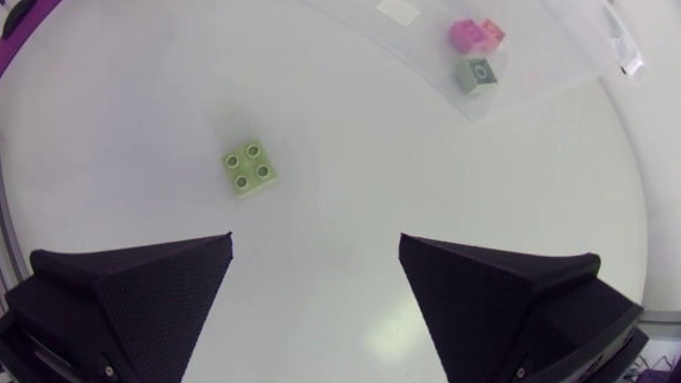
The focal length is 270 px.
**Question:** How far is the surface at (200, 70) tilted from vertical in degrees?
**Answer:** 90

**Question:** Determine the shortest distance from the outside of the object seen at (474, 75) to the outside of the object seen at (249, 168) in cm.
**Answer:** 19

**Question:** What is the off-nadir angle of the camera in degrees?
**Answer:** 12

